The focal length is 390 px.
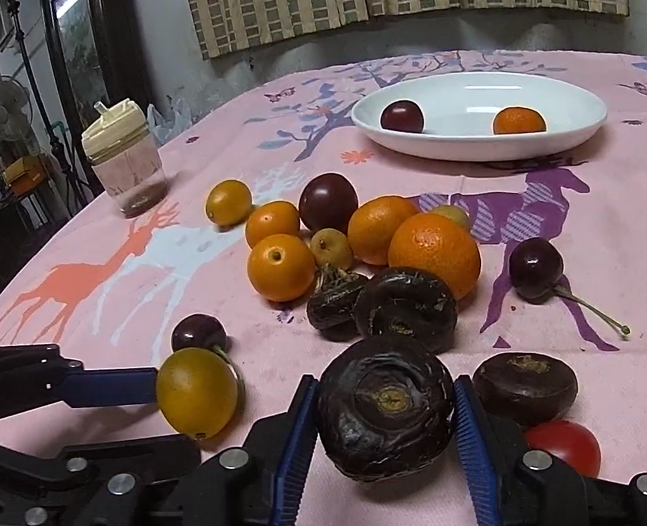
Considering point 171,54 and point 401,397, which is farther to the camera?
point 171,54

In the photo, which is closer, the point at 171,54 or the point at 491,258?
the point at 491,258

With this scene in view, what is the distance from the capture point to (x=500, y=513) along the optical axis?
0.06m

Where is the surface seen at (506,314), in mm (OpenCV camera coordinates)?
(86, 24, 169)

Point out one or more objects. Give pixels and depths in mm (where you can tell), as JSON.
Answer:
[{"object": "red tomato", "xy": [566, 442], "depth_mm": 90}, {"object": "dark water chestnut", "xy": [385, 407]}]

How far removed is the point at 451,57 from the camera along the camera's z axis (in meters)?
0.62

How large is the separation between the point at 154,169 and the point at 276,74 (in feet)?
3.60

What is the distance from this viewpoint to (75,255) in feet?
1.24

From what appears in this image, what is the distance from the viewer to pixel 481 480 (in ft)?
0.23

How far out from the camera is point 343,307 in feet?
0.56

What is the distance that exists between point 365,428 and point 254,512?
4.3 cm

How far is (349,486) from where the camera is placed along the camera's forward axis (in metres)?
0.12

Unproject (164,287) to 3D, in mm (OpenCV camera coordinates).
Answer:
(-118, 16, 270)

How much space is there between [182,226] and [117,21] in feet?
5.08

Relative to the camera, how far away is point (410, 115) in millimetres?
325

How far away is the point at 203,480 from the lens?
2.76 inches

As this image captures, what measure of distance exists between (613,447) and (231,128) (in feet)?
1.96

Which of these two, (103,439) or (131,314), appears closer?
(103,439)
